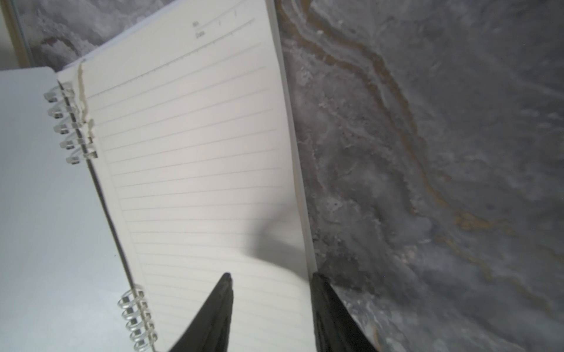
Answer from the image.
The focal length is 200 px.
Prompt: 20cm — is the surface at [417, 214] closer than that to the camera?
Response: Yes

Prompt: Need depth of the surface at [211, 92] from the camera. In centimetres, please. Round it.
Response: In this image, the depth of the surface at [211, 92] is roughly 10cm.

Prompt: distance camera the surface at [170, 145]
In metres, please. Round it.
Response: The depth of the surface at [170, 145] is 0.11m.

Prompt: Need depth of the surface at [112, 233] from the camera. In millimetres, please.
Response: Seen from the camera, the surface at [112, 233] lies at a depth of 145mm.

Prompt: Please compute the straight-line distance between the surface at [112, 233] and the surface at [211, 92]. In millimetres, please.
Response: Measured point to point, the surface at [112, 233] and the surface at [211, 92] are 128mm apart.

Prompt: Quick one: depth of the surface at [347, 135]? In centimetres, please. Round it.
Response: In this image, the depth of the surface at [347, 135] is roughly 8cm.

